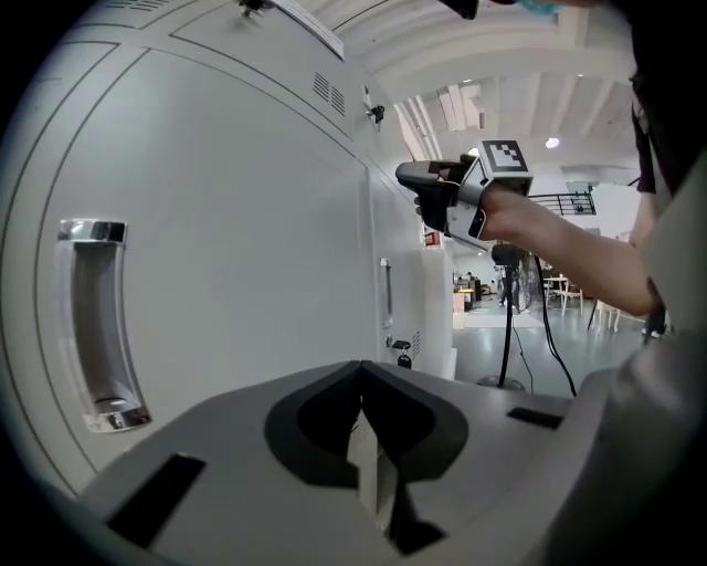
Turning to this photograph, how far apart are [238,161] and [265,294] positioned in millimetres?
95

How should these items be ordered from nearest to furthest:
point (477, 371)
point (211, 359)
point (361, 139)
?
point (211, 359)
point (361, 139)
point (477, 371)

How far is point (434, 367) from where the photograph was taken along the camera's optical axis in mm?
469

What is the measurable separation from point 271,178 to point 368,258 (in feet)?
0.47

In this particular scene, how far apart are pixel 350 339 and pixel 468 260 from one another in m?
5.83

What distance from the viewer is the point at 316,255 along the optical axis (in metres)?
0.14

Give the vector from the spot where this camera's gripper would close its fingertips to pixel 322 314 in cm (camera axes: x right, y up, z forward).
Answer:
(-3.9, 2.5, 3.8)

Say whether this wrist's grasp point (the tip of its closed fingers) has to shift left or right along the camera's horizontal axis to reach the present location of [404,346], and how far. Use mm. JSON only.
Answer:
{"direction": "right", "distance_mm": 71}

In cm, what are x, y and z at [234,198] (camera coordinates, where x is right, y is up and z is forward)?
(-7.8, 5.5, 8.7)

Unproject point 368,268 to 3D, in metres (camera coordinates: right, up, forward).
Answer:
(0.016, 0.019, 0.213)

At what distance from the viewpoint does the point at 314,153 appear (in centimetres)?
13.6

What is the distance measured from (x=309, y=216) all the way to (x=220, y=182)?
0.07 metres

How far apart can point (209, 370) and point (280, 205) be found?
0.12 meters

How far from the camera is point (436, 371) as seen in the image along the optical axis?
1.527 feet

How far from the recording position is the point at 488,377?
1095 mm

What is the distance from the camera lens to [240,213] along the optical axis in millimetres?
91

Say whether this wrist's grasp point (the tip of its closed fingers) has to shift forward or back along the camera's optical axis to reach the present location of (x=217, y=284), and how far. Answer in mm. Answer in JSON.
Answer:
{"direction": "back", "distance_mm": 29}

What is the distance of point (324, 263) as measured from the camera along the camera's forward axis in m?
0.15

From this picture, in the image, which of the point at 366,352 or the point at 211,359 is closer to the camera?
the point at 211,359

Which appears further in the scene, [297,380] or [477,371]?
[477,371]

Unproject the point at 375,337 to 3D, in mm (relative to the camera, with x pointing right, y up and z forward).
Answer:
(26, -76, 224)

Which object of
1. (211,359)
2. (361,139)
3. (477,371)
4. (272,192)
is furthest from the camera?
(477,371)

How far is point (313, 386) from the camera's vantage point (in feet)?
0.24

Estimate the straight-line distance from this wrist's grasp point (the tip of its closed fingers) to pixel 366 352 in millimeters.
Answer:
103

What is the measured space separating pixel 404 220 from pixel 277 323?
0.32 m

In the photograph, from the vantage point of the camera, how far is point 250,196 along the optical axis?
0.311 feet

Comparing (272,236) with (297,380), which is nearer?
(297,380)
